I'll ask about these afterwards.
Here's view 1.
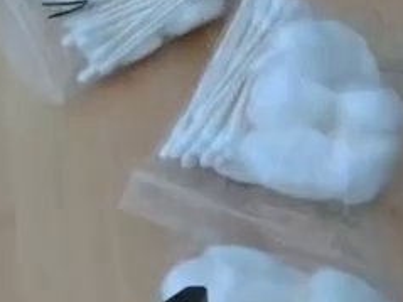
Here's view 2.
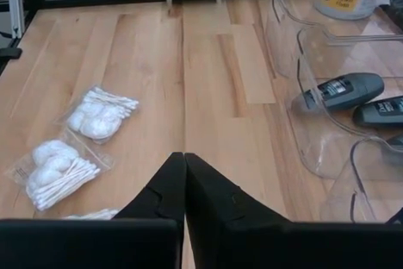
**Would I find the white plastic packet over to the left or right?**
Left

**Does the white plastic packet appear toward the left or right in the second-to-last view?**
Right

